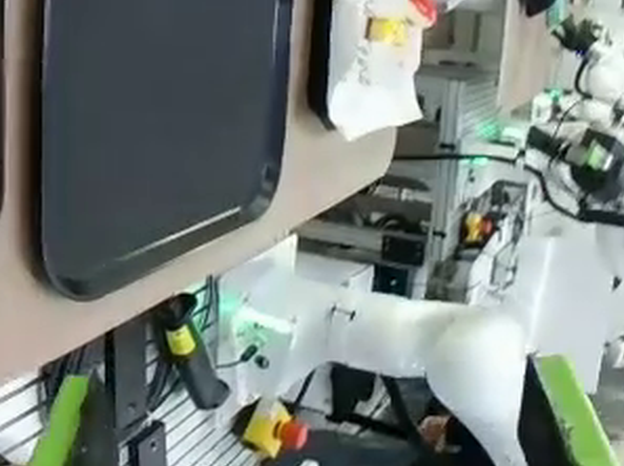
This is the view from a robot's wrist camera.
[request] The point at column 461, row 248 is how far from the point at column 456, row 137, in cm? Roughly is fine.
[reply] 47 centimeters
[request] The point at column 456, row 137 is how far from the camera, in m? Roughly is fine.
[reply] 3.00 meters
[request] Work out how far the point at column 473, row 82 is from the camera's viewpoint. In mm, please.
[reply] 2969 millimeters
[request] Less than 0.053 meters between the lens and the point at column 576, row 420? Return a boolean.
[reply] false
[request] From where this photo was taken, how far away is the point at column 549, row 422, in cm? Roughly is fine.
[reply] 12 centimeters
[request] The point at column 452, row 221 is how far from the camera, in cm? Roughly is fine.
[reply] 307 centimeters
